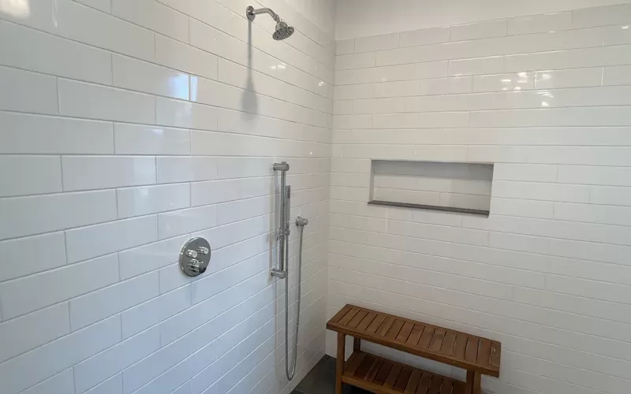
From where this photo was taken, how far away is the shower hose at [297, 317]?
Estimated at 7 feet.
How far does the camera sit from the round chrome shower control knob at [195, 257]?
Estimated at 5 feet.
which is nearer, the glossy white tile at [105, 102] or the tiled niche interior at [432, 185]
The glossy white tile is closer to the camera.
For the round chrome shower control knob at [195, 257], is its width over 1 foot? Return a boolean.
false
